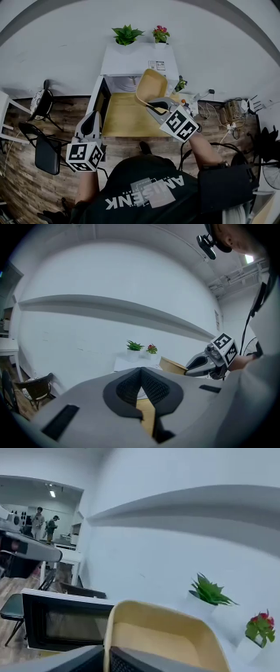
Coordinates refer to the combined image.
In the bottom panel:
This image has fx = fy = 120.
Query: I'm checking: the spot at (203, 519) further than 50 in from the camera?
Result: No.
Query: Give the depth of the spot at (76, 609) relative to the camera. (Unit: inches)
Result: 12.1
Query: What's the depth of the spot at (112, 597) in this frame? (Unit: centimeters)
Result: 121.1
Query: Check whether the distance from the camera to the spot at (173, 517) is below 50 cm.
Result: No.
